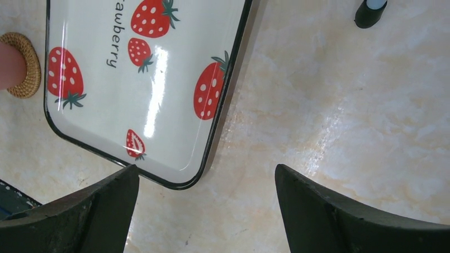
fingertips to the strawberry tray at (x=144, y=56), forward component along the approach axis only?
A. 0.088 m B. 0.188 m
B.
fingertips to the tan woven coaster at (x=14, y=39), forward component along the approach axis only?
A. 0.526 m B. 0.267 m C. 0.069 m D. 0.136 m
B.
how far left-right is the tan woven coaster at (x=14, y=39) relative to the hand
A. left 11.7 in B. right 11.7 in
A.
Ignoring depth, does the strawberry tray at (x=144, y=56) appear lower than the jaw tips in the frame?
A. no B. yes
A.
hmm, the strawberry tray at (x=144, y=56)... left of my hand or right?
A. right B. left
B.
